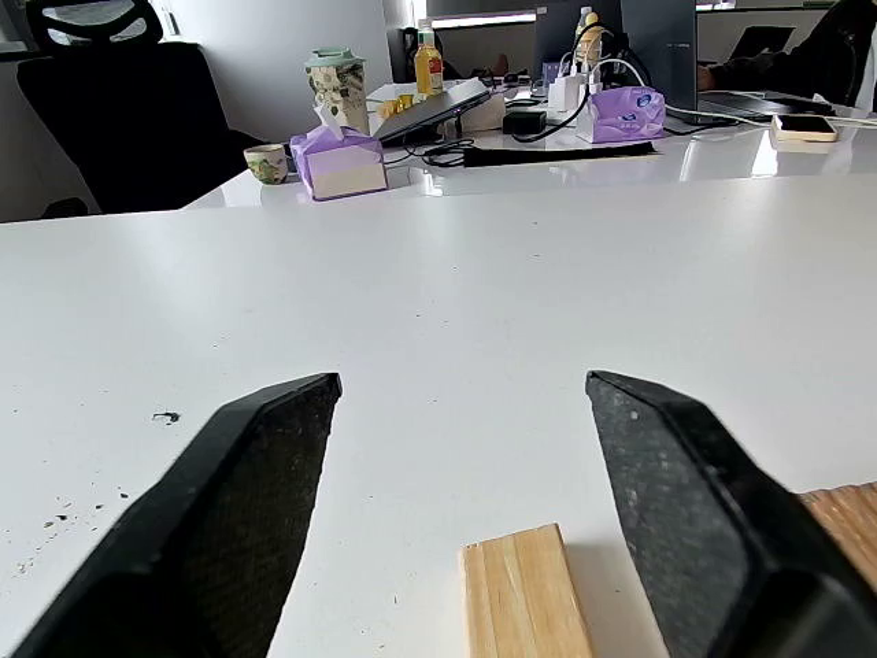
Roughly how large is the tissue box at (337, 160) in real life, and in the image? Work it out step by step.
Actual size ≈ 12.6 cm
Endpoints: (296, 167), (383, 153)
Size in the image = √((383 - 296)² + (167 - 153)²) = 88 px
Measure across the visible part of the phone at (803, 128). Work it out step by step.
Actual size ≈ 10.6 cm
Endpoints: (773, 128), (835, 128)
Size in the image = 835 - 773 = 62 px
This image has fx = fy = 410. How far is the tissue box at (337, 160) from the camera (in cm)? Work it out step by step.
Distance from the camera = focal length · actual size / size in the image = 410 · 12.6 / 88 = 58.7 cm
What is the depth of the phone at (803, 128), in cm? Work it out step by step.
Distance from the camera = focal length · actual size / size in the image = 410 · 10.6 / 62 = 70.1 cm
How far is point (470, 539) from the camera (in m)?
0.17
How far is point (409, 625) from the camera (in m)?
0.14
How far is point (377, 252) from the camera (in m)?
0.42
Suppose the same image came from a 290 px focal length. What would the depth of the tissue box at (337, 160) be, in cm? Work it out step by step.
Distance from the camera = focal length · actual size / size in the image = 290 · 12.6 / 88 = 41.5 cm
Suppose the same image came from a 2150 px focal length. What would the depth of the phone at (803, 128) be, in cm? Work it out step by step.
Distance from the camera = focal length · actual size / size in the image = 2150 · 10.6 / 62 = 367.6 cm
